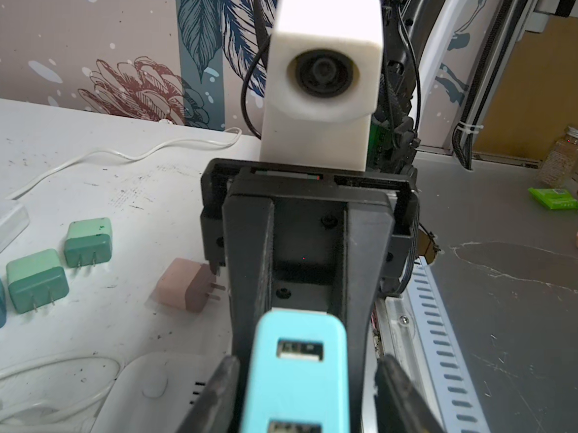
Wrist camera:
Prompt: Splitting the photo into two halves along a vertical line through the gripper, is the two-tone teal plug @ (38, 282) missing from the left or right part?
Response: right

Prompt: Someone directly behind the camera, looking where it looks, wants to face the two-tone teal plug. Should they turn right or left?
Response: left

